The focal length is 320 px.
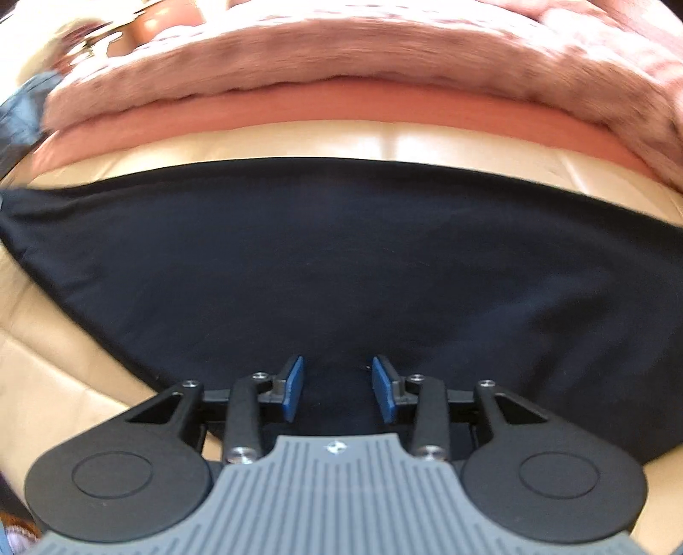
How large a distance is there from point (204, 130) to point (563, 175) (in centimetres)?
42.5

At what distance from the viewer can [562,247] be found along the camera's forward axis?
0.557 feet

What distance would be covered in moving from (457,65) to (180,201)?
34.4 centimetres

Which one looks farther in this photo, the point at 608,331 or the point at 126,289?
the point at 126,289

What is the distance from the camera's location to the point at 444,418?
71 mm

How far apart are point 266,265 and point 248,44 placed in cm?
34.9

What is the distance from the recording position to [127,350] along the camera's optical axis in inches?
6.69

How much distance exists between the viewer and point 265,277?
18.2 centimetres

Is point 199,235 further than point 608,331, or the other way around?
point 199,235

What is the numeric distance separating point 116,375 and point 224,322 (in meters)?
0.099

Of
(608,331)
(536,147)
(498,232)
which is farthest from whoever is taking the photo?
(536,147)

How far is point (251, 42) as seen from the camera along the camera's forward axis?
1.045 ft

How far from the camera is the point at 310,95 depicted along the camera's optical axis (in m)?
0.340

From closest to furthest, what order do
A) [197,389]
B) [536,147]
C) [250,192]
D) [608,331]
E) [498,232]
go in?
[197,389], [608,331], [498,232], [250,192], [536,147]

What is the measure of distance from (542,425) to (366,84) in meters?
0.395

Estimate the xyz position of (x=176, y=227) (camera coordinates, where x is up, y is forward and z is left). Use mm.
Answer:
(45, 213, 121)

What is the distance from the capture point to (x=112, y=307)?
18.7 cm

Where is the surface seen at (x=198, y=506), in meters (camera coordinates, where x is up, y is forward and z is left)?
(-0.037, 0.041, 0.024)

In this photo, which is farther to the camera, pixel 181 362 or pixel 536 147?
pixel 536 147

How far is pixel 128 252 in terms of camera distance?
211mm

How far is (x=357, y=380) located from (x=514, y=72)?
404 millimetres

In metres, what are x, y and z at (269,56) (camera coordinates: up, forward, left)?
(0.301, 0.326, 0.090)

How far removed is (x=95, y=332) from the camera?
0.184 metres
